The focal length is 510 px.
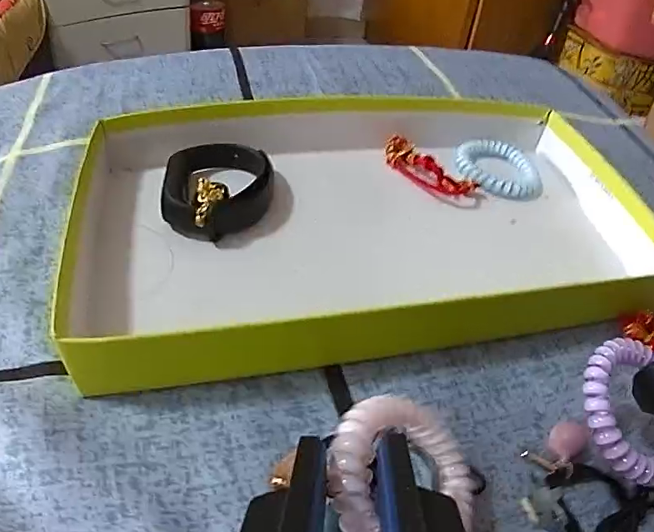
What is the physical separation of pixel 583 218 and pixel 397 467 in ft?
0.763

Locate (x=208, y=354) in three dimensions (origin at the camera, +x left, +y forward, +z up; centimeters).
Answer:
(3.9, 16.2, -2.8)

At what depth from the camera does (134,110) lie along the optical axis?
31.2 centimetres

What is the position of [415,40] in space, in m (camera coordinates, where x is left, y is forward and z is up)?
(-0.236, 1.309, 0.628)

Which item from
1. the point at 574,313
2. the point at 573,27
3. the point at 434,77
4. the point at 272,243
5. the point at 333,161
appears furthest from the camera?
the point at 573,27

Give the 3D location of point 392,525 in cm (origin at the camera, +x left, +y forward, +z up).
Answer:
(-1.1, 8.0, -4.4)

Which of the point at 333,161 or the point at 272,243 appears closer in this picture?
the point at 272,243

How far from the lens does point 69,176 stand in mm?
258

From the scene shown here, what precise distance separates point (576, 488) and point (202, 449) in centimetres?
13.4

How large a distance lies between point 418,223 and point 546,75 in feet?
0.953

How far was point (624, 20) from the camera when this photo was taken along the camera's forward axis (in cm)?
84.9

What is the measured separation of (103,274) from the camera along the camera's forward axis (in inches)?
8.15

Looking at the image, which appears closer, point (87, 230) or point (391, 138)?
point (87, 230)

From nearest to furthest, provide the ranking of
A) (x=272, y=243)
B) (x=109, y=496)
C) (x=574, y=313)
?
(x=109, y=496) → (x=574, y=313) → (x=272, y=243)

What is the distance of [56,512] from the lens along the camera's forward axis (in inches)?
5.31

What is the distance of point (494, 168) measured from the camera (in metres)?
0.294

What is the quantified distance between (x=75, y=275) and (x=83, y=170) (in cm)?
5.6

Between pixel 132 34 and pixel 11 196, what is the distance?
114.9cm

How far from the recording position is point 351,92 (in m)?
0.344

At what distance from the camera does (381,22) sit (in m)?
1.550

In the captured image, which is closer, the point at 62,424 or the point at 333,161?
the point at 62,424

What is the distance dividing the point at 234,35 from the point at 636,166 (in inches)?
55.69

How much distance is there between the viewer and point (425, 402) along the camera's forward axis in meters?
0.177
